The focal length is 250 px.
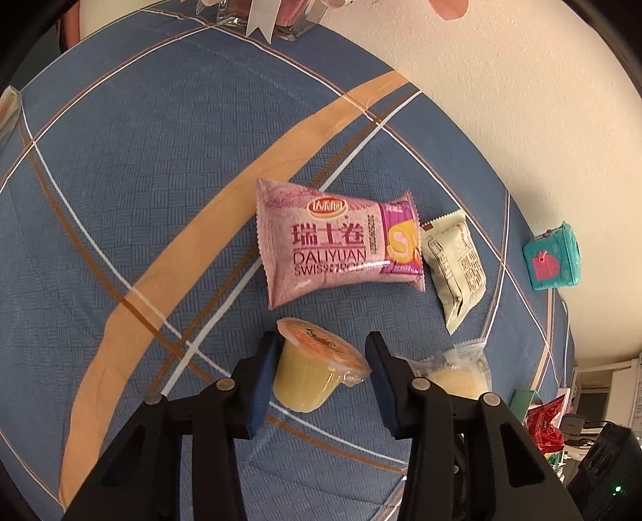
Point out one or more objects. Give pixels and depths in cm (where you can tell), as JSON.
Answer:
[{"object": "cream packet", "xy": [456, 267], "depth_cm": 16.7}, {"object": "pink Swiss roll pack", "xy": [337, 247], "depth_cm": 11.4}, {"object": "yellow jelly cup", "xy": [311, 375], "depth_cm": 10.0}, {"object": "teal toy house", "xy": [554, 257]}]

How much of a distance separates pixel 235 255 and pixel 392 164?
0.478 ft

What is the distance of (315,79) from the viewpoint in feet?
0.579

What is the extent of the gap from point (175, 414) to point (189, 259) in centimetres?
8.0

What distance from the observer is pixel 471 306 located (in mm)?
186

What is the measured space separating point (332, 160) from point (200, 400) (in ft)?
0.538

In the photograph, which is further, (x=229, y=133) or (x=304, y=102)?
(x=304, y=102)

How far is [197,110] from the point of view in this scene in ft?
0.429

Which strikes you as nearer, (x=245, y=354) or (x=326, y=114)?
(x=245, y=354)

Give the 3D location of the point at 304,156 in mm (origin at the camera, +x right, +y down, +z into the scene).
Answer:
(-10, -82, 155)

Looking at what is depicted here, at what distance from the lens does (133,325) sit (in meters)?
0.098

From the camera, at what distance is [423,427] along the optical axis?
5.7 cm

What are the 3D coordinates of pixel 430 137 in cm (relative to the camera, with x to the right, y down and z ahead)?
(12.1, -15.0, 21.9)

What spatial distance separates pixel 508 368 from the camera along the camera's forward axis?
209 millimetres

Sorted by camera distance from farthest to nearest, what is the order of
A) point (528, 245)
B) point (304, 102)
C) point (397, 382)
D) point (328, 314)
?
point (528, 245) → point (304, 102) → point (328, 314) → point (397, 382)

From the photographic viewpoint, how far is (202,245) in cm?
12.1

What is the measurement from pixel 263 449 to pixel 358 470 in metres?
0.071

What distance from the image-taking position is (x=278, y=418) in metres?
0.120
